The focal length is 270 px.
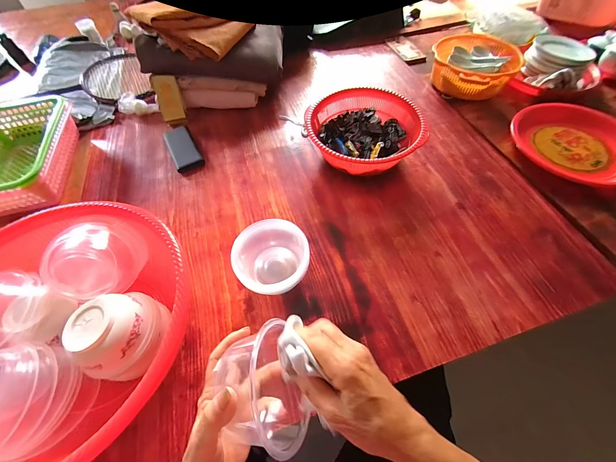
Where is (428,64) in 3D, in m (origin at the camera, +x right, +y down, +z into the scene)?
(0.365, -0.508, 0.813)

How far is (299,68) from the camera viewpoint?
841mm

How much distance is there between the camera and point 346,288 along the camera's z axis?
1.478ft

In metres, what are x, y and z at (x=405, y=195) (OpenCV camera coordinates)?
(0.202, -0.073, 0.553)

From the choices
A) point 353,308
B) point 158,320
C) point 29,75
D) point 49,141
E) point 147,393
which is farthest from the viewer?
point 29,75

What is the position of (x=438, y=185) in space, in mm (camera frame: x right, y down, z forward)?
(269, -95, 553)

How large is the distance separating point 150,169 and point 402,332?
62.3 cm

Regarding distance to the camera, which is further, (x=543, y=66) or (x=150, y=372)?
(x=543, y=66)

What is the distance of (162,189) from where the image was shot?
58.2 centimetres

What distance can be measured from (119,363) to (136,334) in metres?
0.041

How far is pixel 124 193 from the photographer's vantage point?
22.89 inches

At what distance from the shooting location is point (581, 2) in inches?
34.39

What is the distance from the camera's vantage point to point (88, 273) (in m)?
0.406

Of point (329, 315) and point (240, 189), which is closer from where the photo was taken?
point (329, 315)

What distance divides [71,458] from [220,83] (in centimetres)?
73.9

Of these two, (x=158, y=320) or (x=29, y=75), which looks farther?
(x=29, y=75)

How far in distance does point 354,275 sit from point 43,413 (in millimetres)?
433

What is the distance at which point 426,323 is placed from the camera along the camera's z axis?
1.370 ft

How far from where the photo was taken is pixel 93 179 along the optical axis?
24.14 inches

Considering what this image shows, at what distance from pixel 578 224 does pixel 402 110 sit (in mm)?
398

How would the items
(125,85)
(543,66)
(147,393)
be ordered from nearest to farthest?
(147,393) < (543,66) < (125,85)

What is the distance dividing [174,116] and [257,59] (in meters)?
0.256

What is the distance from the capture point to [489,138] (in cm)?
64.2
